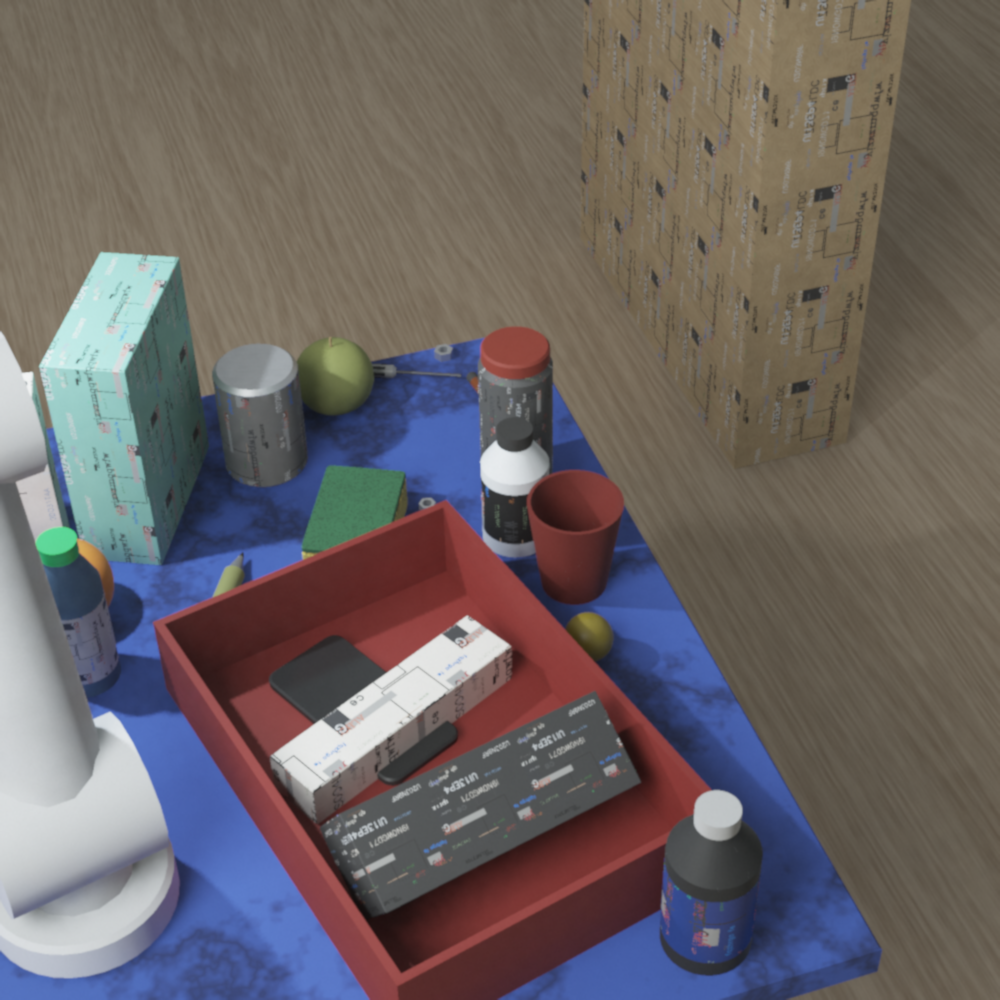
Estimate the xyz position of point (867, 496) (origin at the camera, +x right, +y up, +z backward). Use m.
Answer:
(0.561, 0.005, -2.729)

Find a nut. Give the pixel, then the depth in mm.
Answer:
(443,352), 1740 mm

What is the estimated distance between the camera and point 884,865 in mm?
2213

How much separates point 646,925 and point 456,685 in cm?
23.6

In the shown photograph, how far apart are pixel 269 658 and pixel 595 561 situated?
273 millimetres

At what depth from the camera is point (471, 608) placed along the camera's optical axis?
147.3 cm

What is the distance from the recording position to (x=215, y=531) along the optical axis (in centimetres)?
155.2

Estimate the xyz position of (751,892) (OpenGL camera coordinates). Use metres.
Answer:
(0.164, -0.256, -1.165)

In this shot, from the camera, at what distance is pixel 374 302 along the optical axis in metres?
3.133

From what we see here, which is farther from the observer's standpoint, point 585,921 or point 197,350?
point 197,350

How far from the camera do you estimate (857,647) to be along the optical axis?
8.176ft

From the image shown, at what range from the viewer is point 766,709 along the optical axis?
240.8 cm

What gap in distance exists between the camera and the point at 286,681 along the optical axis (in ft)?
4.604

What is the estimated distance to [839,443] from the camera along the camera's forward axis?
2816mm

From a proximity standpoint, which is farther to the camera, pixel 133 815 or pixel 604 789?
pixel 604 789

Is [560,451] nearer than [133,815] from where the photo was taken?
No

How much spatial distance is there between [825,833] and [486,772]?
1128mm

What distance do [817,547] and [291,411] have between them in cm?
127.9
